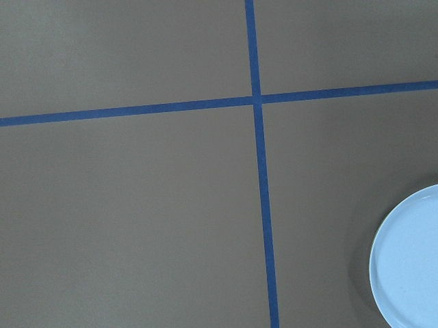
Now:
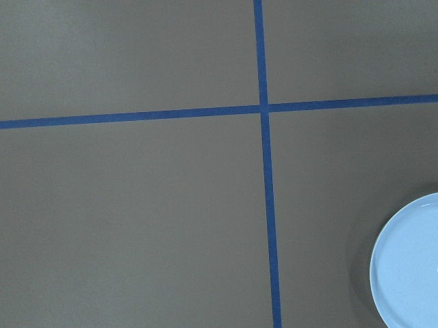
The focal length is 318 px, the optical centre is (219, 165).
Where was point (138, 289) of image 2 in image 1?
[131, 290]
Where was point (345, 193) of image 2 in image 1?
[342, 186]
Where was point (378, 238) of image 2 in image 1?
[377, 232]
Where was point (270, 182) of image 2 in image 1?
[265, 176]
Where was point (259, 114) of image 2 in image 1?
[251, 106]
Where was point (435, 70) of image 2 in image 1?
[435, 55]
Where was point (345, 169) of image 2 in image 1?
[343, 162]
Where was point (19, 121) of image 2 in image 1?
[2, 119]
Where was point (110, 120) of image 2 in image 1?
[96, 116]
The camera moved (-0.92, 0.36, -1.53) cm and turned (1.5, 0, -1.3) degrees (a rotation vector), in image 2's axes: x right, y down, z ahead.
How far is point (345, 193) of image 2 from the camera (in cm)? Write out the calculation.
Match in image 1: (342, 186)
Lens distortion: small
Corrected for the turn = (342, 186) rotated by (-1.5, 0, 1.3) degrees = (342, 197)
Parallax in y = 197 - 193 = 4 px, too small to triangulate
Estimated depth: about 37.6 cm
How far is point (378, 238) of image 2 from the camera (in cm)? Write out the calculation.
Match in image 1: (377, 232)
Lens distortion: small
Corrected for the turn = (377, 232) rotated by (-1.5, 0, 1.3) degrees = (376, 244)
Parallax in y = 244 - 238 = 6 px, too small to triangulate
Estimated depth: about 35.2 cm
